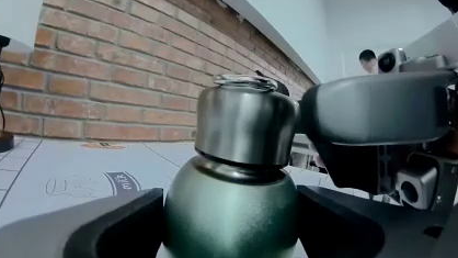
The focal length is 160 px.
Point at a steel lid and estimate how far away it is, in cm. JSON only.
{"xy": [247, 123], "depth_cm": 7.2}
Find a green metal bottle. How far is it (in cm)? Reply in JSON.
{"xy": [231, 235], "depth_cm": 6.2}
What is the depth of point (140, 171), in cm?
28.4
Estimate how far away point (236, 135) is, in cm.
7.3
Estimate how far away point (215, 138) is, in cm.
7.7
